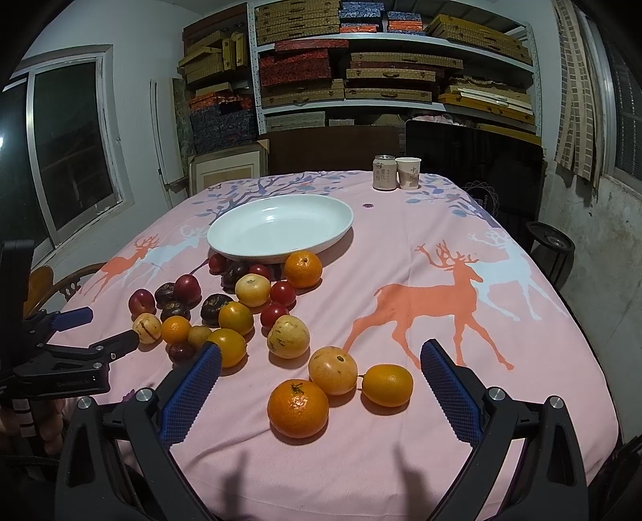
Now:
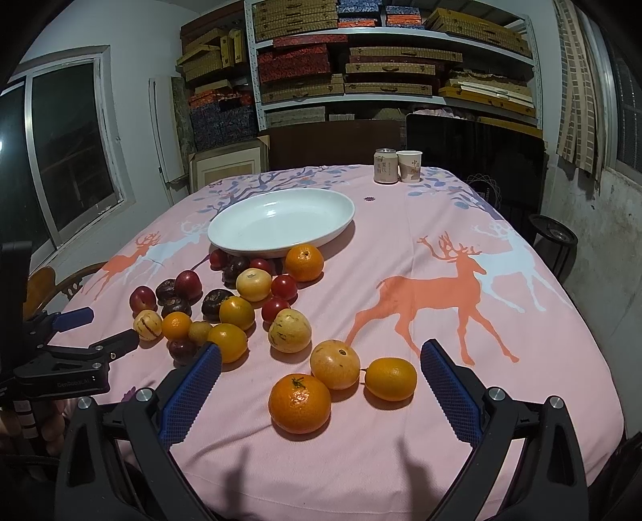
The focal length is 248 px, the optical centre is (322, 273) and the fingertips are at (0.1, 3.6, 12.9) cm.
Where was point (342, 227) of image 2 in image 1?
[340, 234]
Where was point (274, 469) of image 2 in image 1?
[272, 473]
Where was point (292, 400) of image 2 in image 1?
[291, 405]
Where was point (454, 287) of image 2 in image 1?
[451, 295]
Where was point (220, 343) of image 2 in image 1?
[219, 345]
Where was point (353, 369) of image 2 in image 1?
[350, 375]
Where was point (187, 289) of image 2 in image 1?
[186, 293]
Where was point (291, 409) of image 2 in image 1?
[289, 414]
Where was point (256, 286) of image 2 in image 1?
[255, 292]
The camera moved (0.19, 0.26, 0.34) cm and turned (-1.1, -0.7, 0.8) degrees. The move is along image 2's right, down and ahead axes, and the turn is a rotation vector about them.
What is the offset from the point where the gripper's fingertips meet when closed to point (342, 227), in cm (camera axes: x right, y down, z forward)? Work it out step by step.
In image 1: (340, 234)
Lens distortion: small
With the camera's turn undone = (340, 234) rotated by (1.1, 0.7, -0.8) degrees = (343, 229)
Parallax in y = 229 - 227 = 2 px, too small to triangulate
Depth ≈ 34.7 cm
Right of the camera = (x - centre x) · depth / focal length = (342 - 322) · 34.7 / 248 = 2.8 cm
Down from the camera = (y - centre y) · depth / focal length = (227 - 273) · 34.7 / 248 = -6.4 cm
Offset = (right, down, depth) - fingertips = (2.8, -6.4, 34.7) - (0.1, 3.6, 12.9) = (2.7, -10.0, 21.8) cm
Between the fingers? no
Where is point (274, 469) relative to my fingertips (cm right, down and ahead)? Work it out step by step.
In image 1: (272, 473)
Lens distortion: too large to triangulate
Depth ≈ 12.9 cm
Right of the camera ≈ -3.4 cm
Down from the camera ≈ 13.7 cm
Offset = (right, down, depth) - fingertips = (-3.4, 13.7, 12.9) - (0.1, 3.6, 12.9) = (-3.5, 10.1, 0.0) cm
Between the fingers? no
